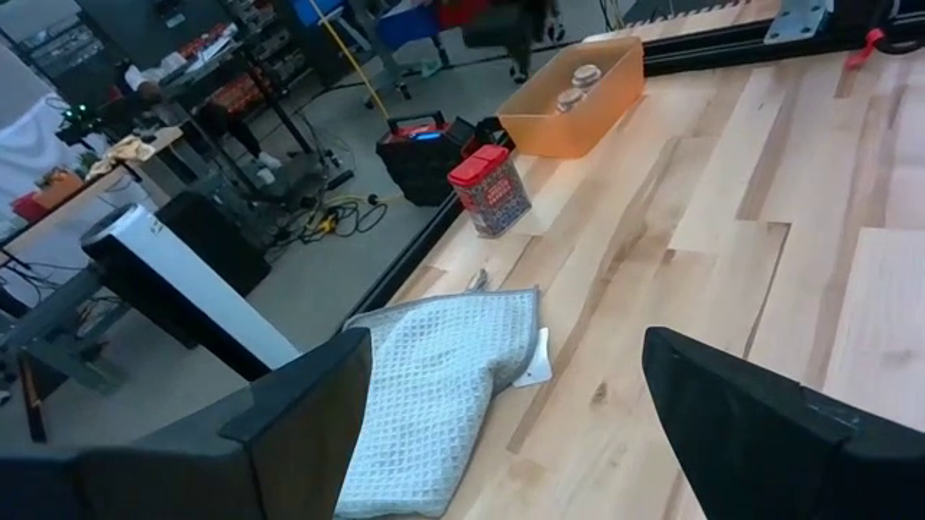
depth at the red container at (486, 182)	0.513 m.
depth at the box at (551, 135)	0.589 m.
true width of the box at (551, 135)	0.209 m.
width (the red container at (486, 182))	0.069 m.
